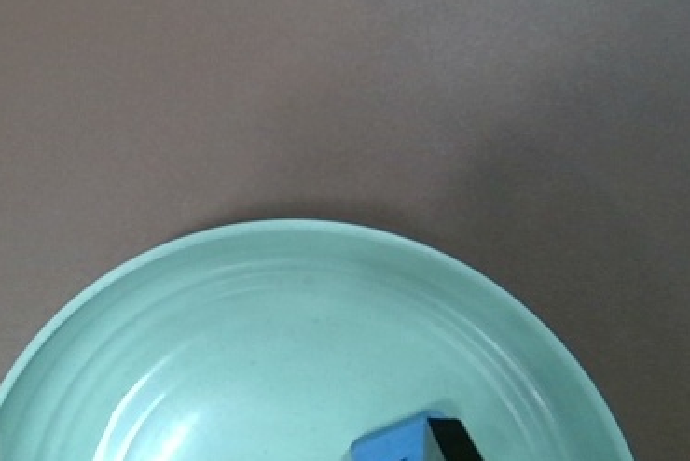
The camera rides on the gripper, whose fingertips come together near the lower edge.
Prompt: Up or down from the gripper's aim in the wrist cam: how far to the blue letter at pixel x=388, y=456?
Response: 2.7 cm down

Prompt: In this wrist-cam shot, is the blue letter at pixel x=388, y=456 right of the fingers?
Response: yes

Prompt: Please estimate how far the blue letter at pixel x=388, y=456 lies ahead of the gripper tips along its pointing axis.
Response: 5.3 cm

